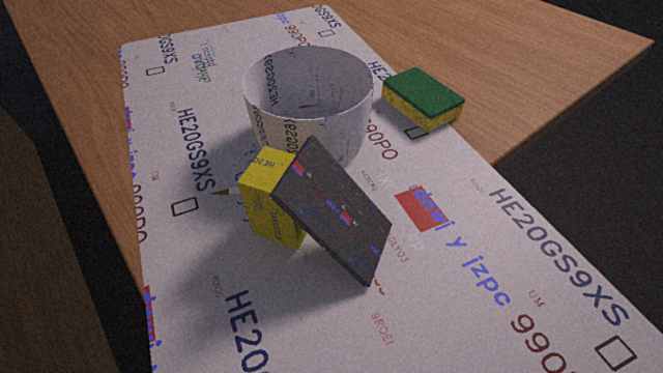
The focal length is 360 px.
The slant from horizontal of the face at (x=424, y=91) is 0 deg.
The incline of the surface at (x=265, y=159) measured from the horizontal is 0 deg.
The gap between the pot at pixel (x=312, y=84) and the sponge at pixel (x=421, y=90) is 5 centimeters.
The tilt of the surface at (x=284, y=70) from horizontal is 88 deg.
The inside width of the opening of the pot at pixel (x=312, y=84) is 13 centimeters.
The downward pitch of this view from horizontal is 49 deg.
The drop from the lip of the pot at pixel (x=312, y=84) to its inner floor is 7 centimeters.
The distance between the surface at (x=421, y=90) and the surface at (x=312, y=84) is 13 centimeters.
